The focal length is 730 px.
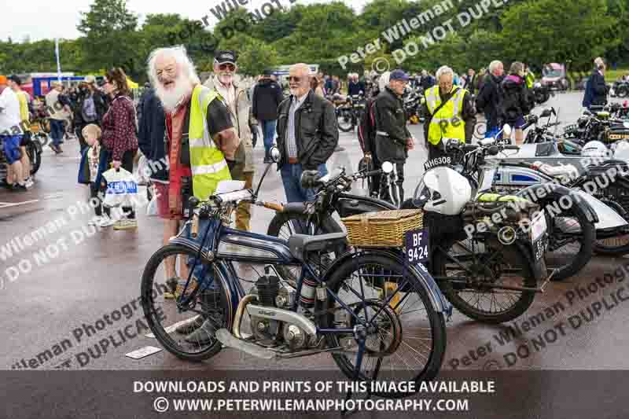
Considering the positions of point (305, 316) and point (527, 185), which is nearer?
point (305, 316)

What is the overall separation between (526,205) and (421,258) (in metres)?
1.45

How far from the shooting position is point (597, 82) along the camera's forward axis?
53.9ft

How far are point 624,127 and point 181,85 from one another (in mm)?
6930

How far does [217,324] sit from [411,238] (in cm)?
148

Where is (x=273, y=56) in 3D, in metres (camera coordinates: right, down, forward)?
(-4.05, -15.04, 71.44)

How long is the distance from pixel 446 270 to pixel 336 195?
0.99 meters

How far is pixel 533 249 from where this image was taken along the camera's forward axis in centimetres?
507

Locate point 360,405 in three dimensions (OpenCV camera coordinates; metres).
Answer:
(0.26, 1.09, 4.05)

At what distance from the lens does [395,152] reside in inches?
344

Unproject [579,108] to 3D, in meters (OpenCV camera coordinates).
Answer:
(10.17, -3.90, 28.00)

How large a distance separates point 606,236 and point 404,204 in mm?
2461

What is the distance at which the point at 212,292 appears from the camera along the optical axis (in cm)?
472

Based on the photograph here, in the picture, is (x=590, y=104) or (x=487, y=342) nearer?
(x=487, y=342)

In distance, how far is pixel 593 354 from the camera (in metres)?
4.76

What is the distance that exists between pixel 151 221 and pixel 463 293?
5.36 m

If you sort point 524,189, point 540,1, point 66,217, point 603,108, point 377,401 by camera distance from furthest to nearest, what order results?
1. point 540,1
2. point 603,108
3. point 66,217
4. point 524,189
5. point 377,401

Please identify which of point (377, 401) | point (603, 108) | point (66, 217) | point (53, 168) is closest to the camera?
point (377, 401)

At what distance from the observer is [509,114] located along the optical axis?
43.9 ft

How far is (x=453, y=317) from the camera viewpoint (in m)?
5.54

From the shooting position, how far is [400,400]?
409 centimetres

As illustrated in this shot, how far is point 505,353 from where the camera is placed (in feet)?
15.8

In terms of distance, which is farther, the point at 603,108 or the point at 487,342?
the point at 603,108
